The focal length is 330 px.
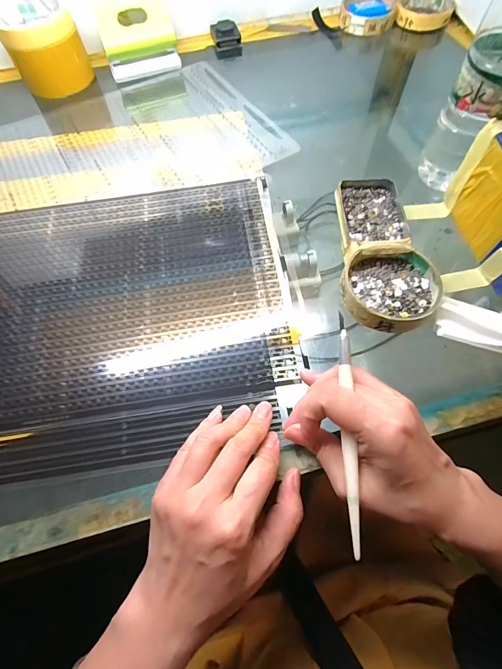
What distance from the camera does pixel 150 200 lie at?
0.363m

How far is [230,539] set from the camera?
18.5 centimetres

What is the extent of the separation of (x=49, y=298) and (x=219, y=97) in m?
0.351

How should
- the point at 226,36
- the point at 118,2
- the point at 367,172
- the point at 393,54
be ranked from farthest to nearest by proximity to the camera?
the point at 367,172, the point at 393,54, the point at 226,36, the point at 118,2

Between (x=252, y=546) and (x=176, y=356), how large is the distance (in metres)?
0.148

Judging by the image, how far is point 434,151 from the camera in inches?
13.59

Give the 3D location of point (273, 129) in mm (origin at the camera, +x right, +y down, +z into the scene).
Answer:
(28, -251, 409)

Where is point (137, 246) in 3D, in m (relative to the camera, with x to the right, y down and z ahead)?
(-0.114, -0.088, 0.336)

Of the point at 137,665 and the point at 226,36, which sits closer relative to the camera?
the point at 137,665

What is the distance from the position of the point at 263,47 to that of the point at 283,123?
0.390 feet

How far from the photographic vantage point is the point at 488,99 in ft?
0.908

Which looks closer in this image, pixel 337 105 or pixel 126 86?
pixel 126 86

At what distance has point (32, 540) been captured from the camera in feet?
0.768

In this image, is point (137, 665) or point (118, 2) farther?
point (118, 2)

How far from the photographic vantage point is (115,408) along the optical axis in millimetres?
268

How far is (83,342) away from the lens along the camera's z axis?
29.2 cm

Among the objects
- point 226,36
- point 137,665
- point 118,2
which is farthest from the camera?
point 226,36

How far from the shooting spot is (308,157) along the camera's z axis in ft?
2.066

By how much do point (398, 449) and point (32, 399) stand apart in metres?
0.275

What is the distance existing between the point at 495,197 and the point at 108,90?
1.854 feet

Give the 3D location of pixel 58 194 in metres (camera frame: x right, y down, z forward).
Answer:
(-0.214, -0.156, 0.372)

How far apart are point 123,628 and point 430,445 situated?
0.715 feet

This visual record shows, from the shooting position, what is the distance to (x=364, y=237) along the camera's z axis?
0.332m
